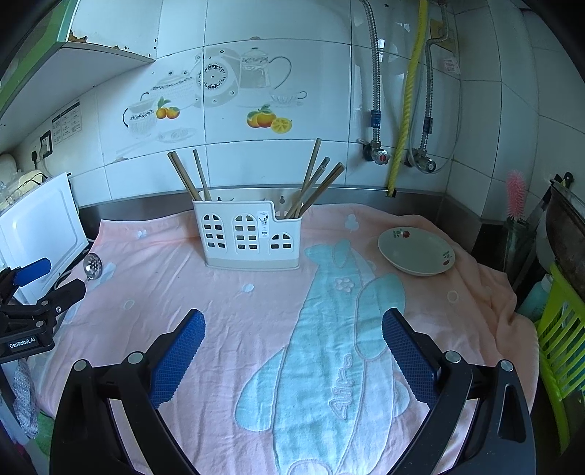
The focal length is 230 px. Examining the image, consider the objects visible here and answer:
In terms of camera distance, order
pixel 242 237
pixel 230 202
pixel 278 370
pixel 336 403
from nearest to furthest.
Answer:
pixel 336 403, pixel 278 370, pixel 230 202, pixel 242 237

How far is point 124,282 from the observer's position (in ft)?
1.228

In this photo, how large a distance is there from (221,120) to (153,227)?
32.1 centimetres

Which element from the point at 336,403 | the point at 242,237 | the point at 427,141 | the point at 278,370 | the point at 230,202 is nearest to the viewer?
the point at 336,403

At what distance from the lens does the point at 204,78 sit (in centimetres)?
36.3

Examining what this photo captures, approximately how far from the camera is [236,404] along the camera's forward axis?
0.707 feet

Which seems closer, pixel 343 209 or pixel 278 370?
pixel 278 370

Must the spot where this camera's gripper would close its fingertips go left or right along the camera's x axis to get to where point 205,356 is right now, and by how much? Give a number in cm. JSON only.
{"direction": "left", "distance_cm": 12.0}

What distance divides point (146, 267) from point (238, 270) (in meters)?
0.217

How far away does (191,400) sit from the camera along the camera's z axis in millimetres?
211

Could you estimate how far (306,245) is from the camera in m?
0.510

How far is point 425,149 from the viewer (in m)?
0.436

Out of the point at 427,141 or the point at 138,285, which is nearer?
the point at 138,285

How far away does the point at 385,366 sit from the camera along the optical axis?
10.10 inches

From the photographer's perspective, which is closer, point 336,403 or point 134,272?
point 336,403

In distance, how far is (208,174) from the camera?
1.625 feet

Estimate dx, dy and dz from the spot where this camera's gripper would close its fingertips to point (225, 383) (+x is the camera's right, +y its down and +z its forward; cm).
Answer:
(-8.5, 13.4, 10.9)

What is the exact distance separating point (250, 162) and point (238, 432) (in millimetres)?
508

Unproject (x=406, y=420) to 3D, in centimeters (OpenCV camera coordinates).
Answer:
(13.8, 20.7, 18.4)

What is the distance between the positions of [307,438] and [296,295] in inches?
9.30

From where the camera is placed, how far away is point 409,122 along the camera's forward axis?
16.21 inches

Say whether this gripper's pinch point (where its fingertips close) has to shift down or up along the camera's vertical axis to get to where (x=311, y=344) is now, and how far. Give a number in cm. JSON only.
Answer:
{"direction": "down", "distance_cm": 9.7}

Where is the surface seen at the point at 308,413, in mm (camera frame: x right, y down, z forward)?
(19, 191, 209)

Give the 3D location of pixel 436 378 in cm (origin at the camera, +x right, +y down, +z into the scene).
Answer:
(5.0, 4.5, 5.6)

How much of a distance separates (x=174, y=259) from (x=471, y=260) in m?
0.653

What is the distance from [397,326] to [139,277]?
0.479 meters

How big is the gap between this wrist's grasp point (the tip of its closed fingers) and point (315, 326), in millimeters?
211
